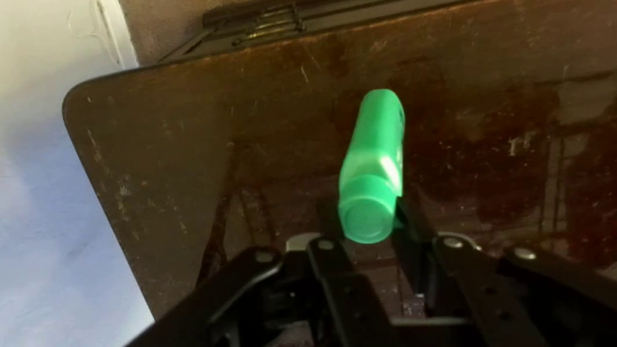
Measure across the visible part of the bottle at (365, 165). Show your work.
True size ≈ 2.5 cm
Edge pixels: (342, 165), (402, 167)
Size in the image = √((402 - 342)² + (167 - 165)²) = 60 px
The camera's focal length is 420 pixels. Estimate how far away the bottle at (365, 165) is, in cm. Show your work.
Depth = focal length × true size / size in the image = 420 × 2.5 / 60 = 17.5 cm
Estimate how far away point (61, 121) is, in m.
0.750
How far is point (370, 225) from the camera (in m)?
0.161
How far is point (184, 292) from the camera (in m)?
0.422
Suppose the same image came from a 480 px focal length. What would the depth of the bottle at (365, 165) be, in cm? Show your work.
Depth = focal length × true size / size in the image = 480 × 2.5 / 60 = 20.0 cm
